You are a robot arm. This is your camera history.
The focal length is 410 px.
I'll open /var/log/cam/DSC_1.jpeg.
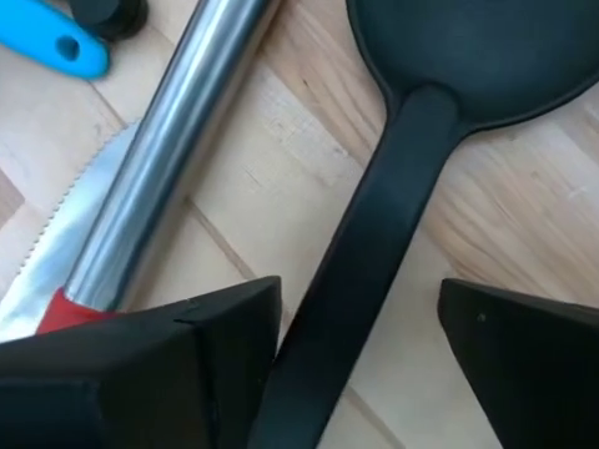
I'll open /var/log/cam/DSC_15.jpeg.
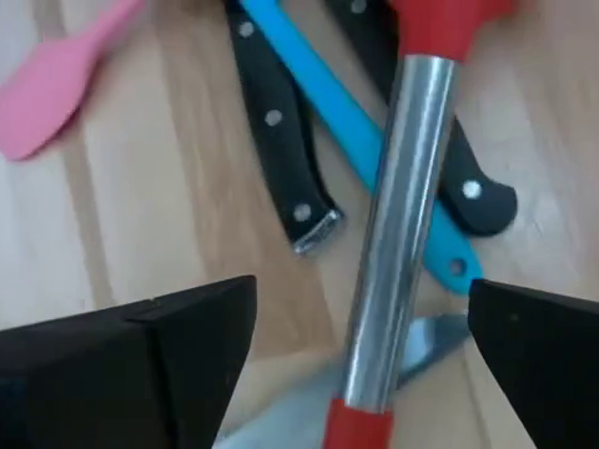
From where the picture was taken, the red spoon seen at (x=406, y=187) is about 11.7 cm away.
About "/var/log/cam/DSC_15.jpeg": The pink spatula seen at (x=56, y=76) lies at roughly 19.6 cm from the camera.
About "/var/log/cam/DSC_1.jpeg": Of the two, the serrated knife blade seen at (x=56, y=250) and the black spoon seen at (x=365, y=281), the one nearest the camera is the black spoon.
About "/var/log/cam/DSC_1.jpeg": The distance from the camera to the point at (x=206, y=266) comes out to 11.4 cm.
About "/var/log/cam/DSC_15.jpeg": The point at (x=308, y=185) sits 14.8 cm from the camera.
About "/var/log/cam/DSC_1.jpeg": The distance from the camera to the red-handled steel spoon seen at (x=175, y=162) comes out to 10.8 cm.
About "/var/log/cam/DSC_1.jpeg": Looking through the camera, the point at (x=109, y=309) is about 11.4 cm away.
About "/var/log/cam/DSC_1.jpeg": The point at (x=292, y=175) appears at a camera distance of 10.7 cm.
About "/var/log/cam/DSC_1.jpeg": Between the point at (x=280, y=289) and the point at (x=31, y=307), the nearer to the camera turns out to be the point at (x=280, y=289).
